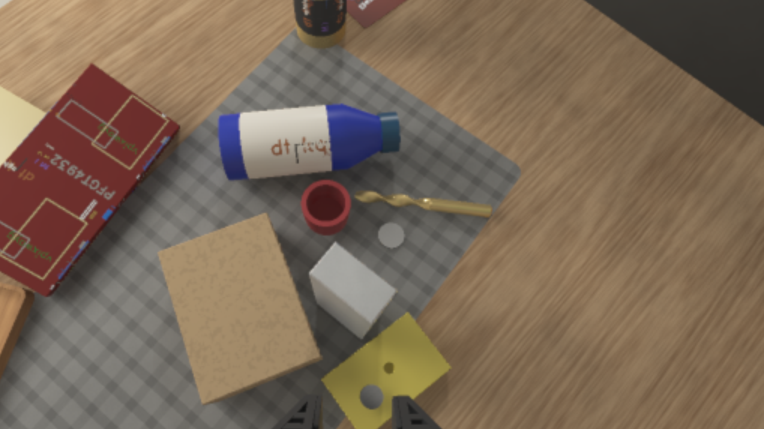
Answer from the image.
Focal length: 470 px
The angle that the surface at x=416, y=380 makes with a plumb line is 90°.
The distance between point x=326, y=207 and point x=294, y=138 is 6.0 cm.
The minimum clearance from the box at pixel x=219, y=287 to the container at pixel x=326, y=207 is 2.3 cm.
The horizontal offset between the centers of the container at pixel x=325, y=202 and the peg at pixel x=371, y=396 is 13.5 cm.
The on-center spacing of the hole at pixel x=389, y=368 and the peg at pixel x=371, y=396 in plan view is 2.2 cm.
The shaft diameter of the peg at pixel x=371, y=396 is 1.5 cm.
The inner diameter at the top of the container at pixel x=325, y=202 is 2.8 cm.
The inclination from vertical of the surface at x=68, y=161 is 66°.
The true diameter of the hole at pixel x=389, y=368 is 0.8 cm.
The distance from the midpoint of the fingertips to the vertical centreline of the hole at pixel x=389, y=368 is 3.3 cm.
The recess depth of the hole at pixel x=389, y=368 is 0.6 cm.
